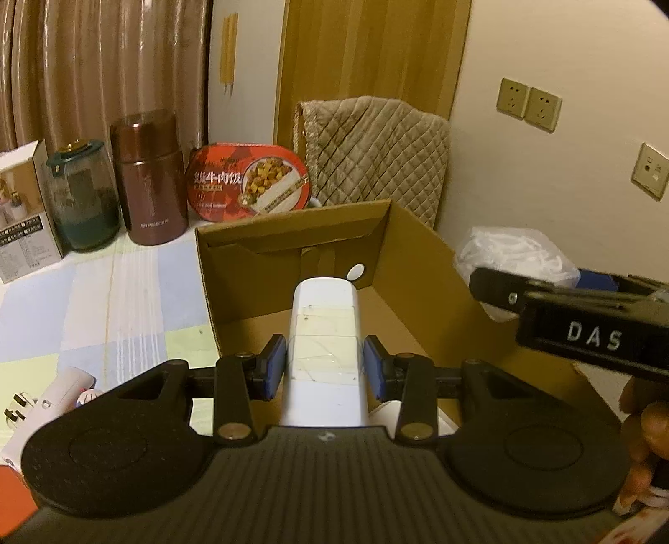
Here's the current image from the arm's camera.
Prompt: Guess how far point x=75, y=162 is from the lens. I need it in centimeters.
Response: 32.2 centimeters

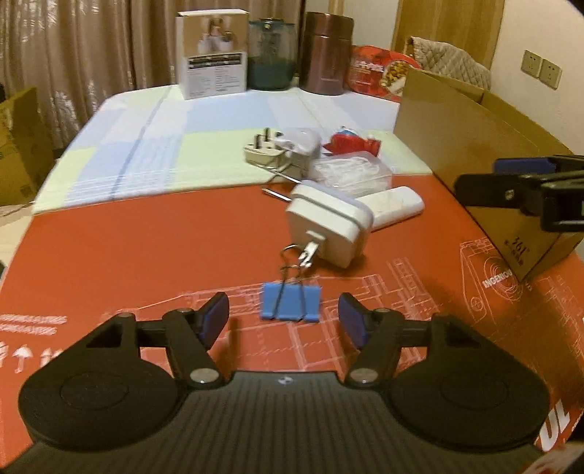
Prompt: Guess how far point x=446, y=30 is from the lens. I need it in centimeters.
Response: 56.7 centimeters

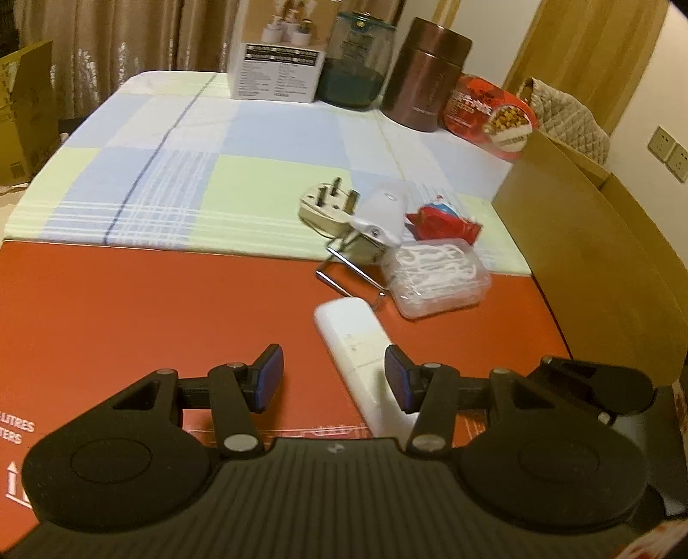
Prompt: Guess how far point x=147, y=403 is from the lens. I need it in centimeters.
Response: 7.7 centimeters

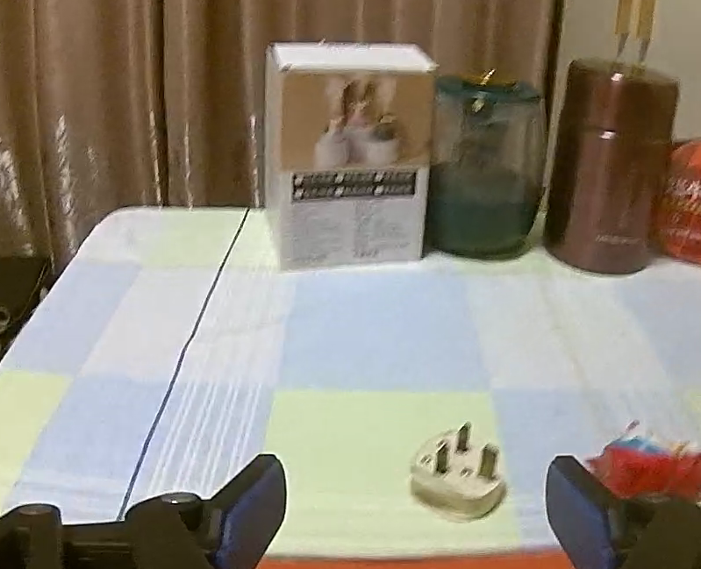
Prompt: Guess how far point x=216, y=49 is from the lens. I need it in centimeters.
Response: 135.4 centimeters

